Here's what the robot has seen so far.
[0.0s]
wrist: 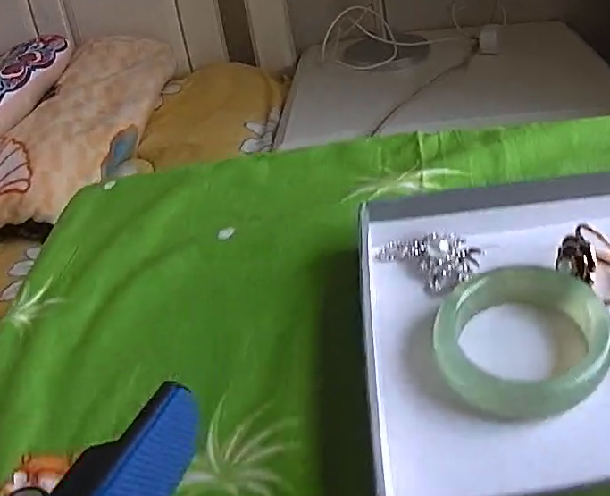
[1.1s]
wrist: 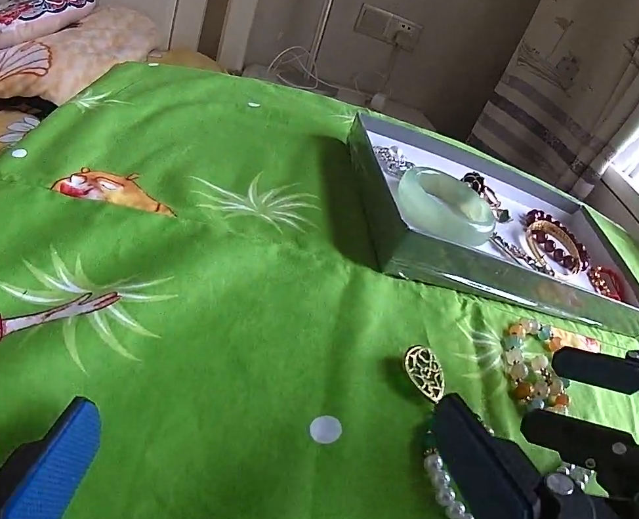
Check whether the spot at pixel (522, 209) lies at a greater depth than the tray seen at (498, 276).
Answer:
yes
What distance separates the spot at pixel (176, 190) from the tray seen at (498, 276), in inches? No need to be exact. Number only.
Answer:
8
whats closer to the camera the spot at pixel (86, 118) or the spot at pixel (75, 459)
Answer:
spot at pixel (75, 459)
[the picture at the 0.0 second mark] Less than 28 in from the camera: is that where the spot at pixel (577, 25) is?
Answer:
no
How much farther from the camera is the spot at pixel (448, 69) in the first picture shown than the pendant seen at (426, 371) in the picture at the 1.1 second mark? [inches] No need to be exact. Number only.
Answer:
25
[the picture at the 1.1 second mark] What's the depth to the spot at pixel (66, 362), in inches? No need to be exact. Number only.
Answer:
5
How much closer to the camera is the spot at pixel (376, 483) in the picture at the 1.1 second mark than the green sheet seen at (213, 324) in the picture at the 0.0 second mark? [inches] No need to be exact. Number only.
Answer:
6
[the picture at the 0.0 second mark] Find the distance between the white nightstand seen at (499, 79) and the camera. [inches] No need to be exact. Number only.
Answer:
30
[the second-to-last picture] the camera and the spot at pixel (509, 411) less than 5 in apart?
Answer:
no
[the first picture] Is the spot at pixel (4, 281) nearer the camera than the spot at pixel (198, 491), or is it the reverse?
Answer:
spot at pixel (198, 491)
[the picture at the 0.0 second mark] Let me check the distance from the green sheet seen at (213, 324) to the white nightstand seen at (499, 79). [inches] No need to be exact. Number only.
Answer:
25
